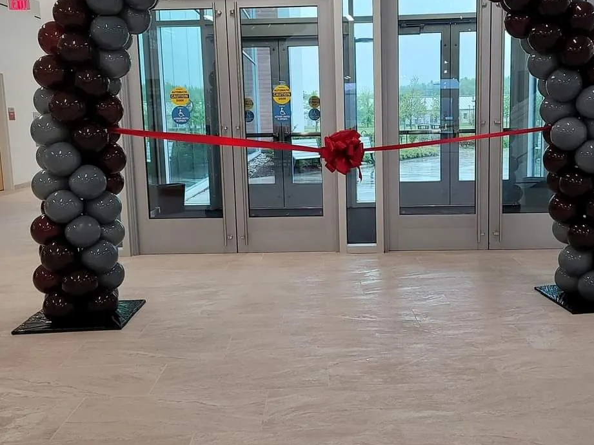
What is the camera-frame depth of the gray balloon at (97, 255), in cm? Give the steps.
Edge pixels: (87, 269), (112, 244)
True size across the line of sight: about 22.8 cm
Apparent size = sqrt((112 - 87)^2 + (269 - 244)^2) = 35 px
Focal length: about 650 px
Depth = focal length * true size / apparent size = 650 * 22.8 / 35 = 423.4 cm
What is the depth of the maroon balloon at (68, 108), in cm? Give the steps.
Edge pixels: (49, 108), (86, 108)
True size across the line of sight: about 22.9 cm
Apparent size = 86 - 49 = 37 px
Depth = focal length * true size / apparent size = 650 * 22.9 / 37 = 402.3 cm
